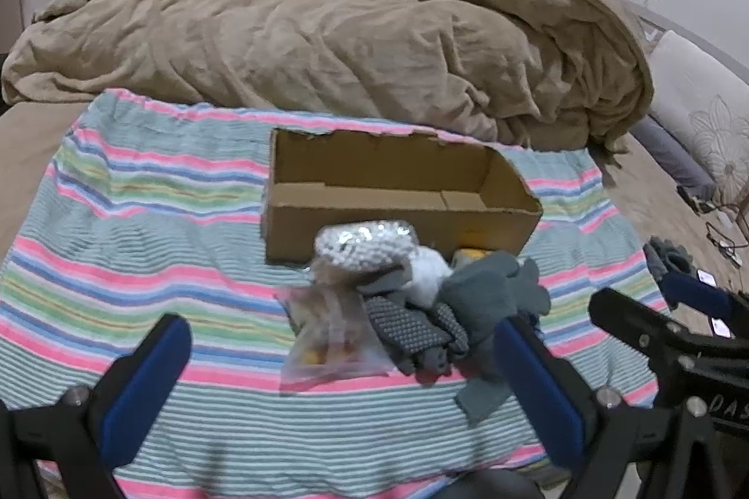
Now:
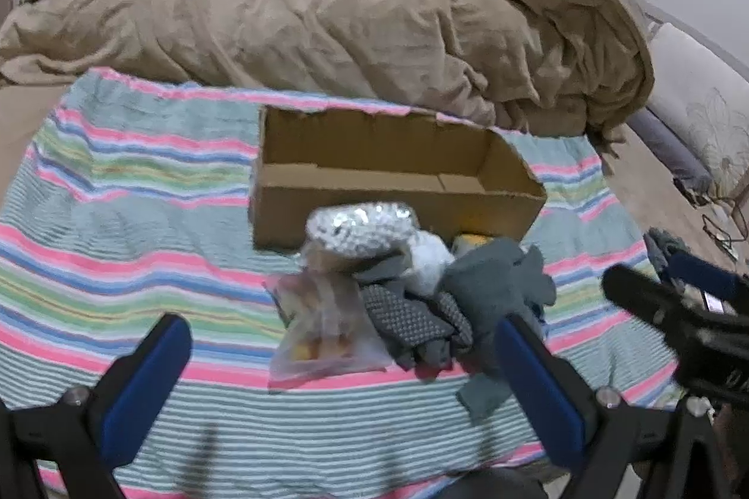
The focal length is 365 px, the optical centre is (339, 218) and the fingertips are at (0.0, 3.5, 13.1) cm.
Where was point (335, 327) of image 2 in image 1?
[341, 335]
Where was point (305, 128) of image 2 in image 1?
[313, 148]
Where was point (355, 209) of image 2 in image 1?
[359, 227]
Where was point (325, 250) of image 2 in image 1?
[332, 265]
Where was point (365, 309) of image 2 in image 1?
[369, 319]
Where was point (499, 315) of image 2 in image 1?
[496, 322]
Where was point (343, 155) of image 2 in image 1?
[349, 174]
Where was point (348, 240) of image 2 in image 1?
[353, 256]
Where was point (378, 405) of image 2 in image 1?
[380, 407]
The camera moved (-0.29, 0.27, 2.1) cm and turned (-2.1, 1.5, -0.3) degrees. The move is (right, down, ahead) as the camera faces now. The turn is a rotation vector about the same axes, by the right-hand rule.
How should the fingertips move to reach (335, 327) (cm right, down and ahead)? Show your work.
Match in image 1: (341, 335)
Lens distortion: small
With the camera's turn undone = (341, 335) rotated by (2.1, -1.5, 0.3) degrees = (331, 320)
Disparity in y = 320 - 327 = -7 px, too small to triangulate
Depth ≈ 21.7 cm
Right of the camera ≈ -0.3 cm
Down from the camera ≈ 6.7 cm
Offset = (right, down, depth) - fingertips = (-0.3, 6.7, 21.7) - (0.0, 3.5, 13.1) = (-0.3, 3.2, 8.6) cm
Between the fingers? no
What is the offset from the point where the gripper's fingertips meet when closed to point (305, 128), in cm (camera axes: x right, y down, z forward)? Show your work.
Match in image 1: (313, 148)
Lens distortion: small
With the camera's turn undone = (313, 148) rotated by (2.1, -1.5, 0.3) degrees = (304, 134)
Disparity in y = 134 - 128 = 6 px, too small to triangulate
Depth ≈ 34.5 cm
Right of the camera ≈ -3.3 cm
Down from the camera ≈ -8.8 cm
Offset = (right, down, depth) - fingertips = (-3.3, -8.8, 34.5) - (0.0, 3.5, 13.1) = (-3.3, -12.3, 21.4) cm
Between the fingers? no
